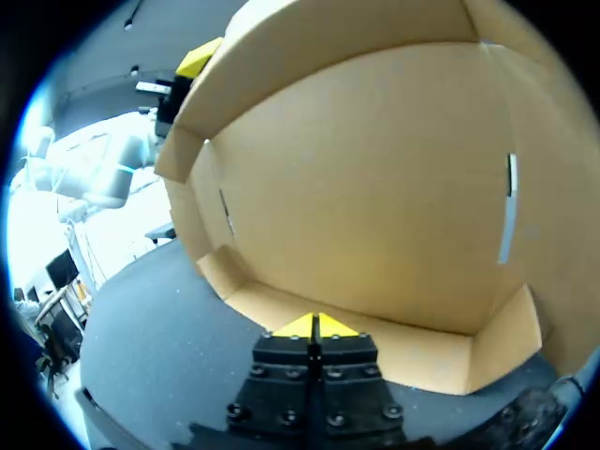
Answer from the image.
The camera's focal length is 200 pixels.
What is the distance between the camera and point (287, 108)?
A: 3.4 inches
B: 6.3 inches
A
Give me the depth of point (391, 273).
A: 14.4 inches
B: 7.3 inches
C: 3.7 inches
C
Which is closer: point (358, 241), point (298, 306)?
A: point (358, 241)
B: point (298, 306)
A
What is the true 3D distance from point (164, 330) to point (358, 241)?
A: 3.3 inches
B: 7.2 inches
B
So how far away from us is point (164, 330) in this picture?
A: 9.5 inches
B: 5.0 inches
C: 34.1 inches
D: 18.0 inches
B
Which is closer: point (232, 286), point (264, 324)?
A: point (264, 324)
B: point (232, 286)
A
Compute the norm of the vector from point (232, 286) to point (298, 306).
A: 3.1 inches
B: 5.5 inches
A
